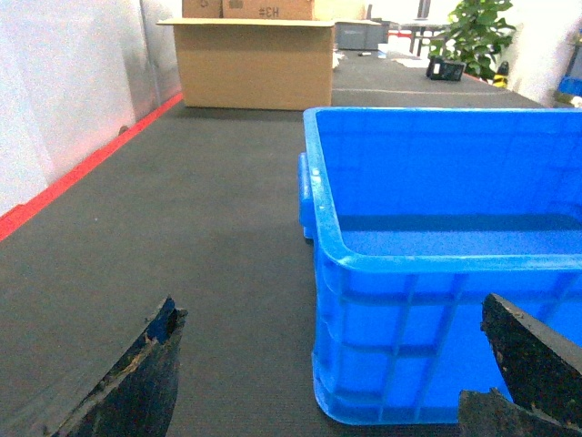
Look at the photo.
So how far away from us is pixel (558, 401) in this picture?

Around 7.5 cm.

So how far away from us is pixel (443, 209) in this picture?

Around 54.7 cm.

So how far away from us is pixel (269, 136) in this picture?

Around 93.3 cm.

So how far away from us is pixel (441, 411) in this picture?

Around 28.2 cm.

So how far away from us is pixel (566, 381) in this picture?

Around 7.4 cm.

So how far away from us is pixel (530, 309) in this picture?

Around 22.0 cm.

